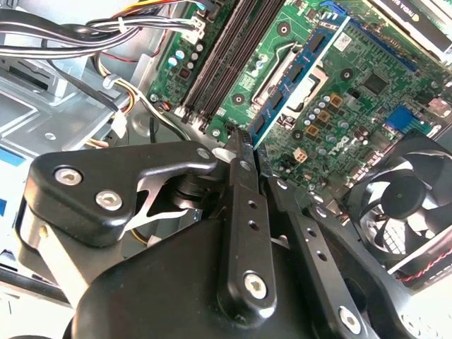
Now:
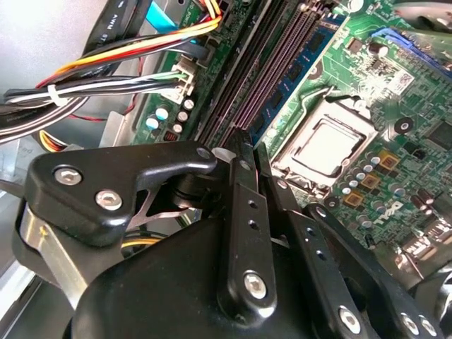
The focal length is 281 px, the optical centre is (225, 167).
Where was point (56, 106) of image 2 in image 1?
[120, 33]
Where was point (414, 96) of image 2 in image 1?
[352, 52]
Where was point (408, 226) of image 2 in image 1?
[353, 158]
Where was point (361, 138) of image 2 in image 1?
[317, 81]
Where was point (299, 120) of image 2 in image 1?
[274, 66]
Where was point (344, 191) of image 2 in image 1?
[305, 122]
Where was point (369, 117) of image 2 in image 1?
[322, 66]
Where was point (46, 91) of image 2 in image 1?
[117, 20]
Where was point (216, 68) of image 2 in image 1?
[219, 24]
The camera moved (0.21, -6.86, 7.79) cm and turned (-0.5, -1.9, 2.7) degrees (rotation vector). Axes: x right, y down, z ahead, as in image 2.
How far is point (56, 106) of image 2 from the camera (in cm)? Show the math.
Same point in image 1: (120, 33)
Lens distortion: small
With the camera's turn undone = (120, 33) rotated by (0.5, 1.9, -2.7) degrees = (124, 36)
Disparity in y = 36 - 106 = -70 px
Pixels from centre = 36 - 167 = -131 px
Depth = (focal length * move down - pixels from centre * move ahead) / disparity = (281 * (-6.86) - (-131) * 7.79) / (-70) = (-1927.66 - (-1020.49)) / (-70) = -907.17 / (-70) = 13.0 cm
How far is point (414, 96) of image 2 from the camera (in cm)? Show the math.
Same point in image 1: (352, 52)
Lens distortion: small
With the camera's turn undone = (352, 52) rotated by (0.5, 1.9, -2.7) degrees = (358, 41)
Disparity in x = 358 - 414 = -56 px
Pixels from centre = 358 - 225 = 133 px
Depth = (focal length * move right - pixels from centre * move ahead) / disparity = (281 * 0.21 - 133 * 7.79) / (-56) = (59.01 - 1036.07) / (-56) = -977.06 / (-56) = 17.4 cm
